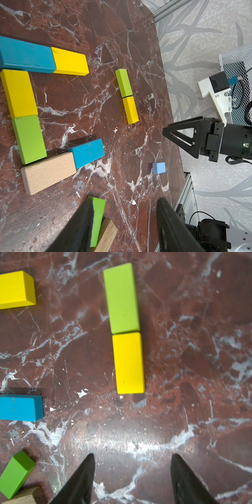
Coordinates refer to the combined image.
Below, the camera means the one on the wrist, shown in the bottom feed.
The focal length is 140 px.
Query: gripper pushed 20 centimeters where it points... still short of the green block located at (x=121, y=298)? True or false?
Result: false
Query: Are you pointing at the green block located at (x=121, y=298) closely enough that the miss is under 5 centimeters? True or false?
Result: false
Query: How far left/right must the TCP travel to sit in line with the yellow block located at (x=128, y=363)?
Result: left by 0.5 centimeters
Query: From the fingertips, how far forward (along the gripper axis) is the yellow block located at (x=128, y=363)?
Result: 8.1 centimeters
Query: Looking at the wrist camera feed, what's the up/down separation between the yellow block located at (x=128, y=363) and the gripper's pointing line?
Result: up by 3.3 centimeters
